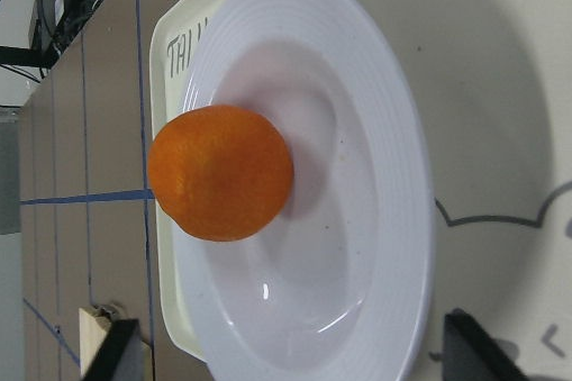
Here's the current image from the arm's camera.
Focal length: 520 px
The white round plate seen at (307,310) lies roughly 12.3 cm from the fingertips.
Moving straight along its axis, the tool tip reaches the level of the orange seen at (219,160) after 10.2 cm.
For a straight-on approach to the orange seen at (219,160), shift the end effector 2.7 cm left and 3.8 cm up.
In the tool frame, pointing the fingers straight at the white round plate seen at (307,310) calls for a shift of 1.8 cm right and 4.4 cm down.
